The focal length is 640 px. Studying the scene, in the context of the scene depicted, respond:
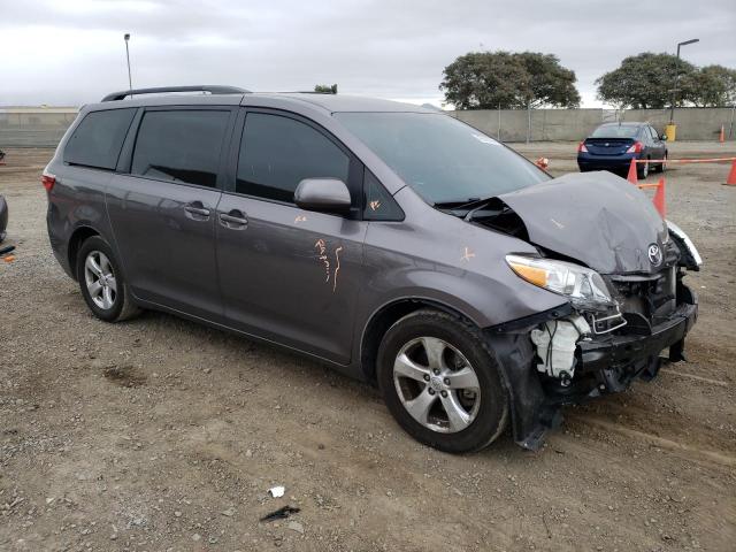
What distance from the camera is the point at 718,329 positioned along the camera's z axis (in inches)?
199

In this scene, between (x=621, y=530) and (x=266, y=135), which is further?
(x=266, y=135)

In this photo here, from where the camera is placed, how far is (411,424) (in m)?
3.45

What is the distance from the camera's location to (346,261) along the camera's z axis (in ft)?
11.5

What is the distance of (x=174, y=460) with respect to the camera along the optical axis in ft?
10.9

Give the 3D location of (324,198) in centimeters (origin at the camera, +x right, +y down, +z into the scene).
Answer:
(-23, -41, 336)

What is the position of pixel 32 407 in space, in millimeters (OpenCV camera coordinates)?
(-2045, 803, 3902)

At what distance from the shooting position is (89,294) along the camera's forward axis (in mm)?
5422

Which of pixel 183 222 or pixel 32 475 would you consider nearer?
pixel 32 475

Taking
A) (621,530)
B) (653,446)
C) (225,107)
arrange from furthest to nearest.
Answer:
(225,107), (653,446), (621,530)

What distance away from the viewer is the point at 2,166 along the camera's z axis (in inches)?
885

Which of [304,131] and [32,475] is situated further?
[304,131]

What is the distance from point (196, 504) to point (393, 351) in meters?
1.22

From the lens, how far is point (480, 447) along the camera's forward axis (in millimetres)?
3221

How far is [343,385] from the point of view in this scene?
418cm

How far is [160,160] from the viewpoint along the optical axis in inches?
182

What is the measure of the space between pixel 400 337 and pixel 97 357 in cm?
257

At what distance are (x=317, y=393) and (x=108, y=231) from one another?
220 centimetres

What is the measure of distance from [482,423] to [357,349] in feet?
2.71

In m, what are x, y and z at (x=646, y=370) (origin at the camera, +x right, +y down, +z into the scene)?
(1.54, 0.52, 3.53)

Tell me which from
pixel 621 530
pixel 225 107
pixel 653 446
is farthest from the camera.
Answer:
pixel 225 107

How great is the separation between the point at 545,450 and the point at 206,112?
304cm

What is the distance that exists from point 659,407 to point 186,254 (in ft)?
10.4
